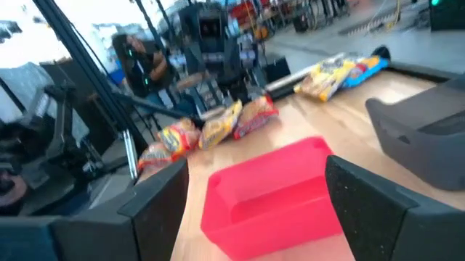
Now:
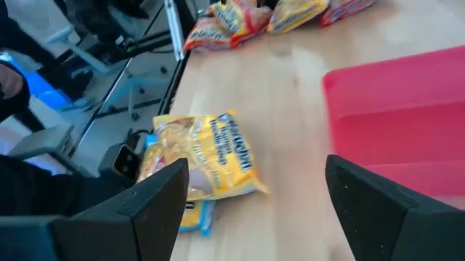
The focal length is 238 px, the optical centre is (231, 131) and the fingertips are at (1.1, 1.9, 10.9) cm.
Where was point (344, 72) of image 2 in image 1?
[227, 170]
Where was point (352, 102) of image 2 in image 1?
[237, 192]
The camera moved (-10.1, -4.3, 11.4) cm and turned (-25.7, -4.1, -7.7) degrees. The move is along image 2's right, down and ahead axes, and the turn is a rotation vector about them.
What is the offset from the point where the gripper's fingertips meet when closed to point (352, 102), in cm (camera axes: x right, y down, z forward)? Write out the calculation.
In image 1: (237, 192)
Lens distortion: small
With the camera's turn undone = (237, 192) rotated by (25.7, 4.1, 7.7) degrees = (253, 85)
Disparity in x = 253 − 352 = -99 px
Pixels from centre = 253 − 231 = 22 px
Depth = (focal length × move right − pixels from centre × move ahead) ÷ disparity = (238 × (-10.1) − 22 × 11.4) ÷ (-99) = (-2403.8 − 250.8) ÷ (-99) = -2654.6 ÷ (-99) = 26.8 cm
Right of the camera = (x − centre x) × depth ÷ focal length = (352 − 231) × 26.8 ÷ 238 = 13.6 cm
Down from the camera = (y − centre y) × depth ÷ focal length = (102 − 131) × 26.8 ÷ 238 = -3.3 cm
From the fingertips = (right, down, depth) − fingertips = (13.6, -3.3, 26.8) − (1.1, 1.9, 10.9) = (12.5, -5.2, 15.9) cm
Between the fingers? no
